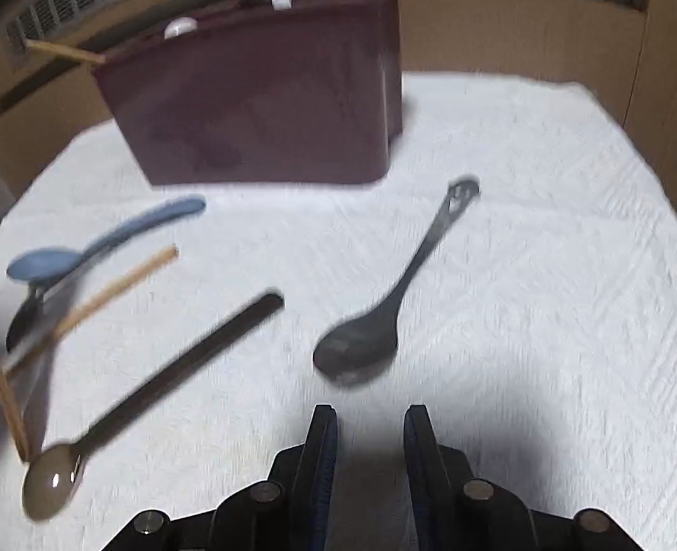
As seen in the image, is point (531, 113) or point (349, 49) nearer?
point (349, 49)

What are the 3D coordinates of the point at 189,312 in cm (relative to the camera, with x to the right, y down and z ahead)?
(-7.0, 1.6, 17.2)

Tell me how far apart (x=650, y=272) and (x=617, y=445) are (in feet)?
0.295

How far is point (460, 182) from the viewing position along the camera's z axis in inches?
7.95

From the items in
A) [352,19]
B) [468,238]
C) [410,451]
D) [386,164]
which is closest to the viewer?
[410,451]

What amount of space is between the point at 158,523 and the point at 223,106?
0.624ft

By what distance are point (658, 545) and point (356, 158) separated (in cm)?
21.6

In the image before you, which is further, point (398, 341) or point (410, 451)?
point (398, 341)

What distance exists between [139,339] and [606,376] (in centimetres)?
20.3

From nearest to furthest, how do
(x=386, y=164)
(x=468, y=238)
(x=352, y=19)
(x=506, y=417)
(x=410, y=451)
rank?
(x=410, y=451)
(x=506, y=417)
(x=352, y=19)
(x=468, y=238)
(x=386, y=164)

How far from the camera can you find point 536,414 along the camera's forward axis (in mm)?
115

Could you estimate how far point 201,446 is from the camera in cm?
12.8

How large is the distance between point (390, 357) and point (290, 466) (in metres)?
0.064

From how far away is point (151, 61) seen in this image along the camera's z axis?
17.1cm

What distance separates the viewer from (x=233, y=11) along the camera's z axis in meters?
0.209

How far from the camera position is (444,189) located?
0.653ft

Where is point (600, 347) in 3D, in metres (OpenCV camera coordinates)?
(0.102, 0.026, 0.125)

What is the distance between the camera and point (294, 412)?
13.2 centimetres

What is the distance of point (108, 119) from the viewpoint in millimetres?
412

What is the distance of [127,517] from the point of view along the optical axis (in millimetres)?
111

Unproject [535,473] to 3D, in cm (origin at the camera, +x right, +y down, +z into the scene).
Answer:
(6.3, 6.3, 10.1)

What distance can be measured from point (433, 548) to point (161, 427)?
0.384 ft

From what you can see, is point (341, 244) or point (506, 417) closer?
point (506, 417)
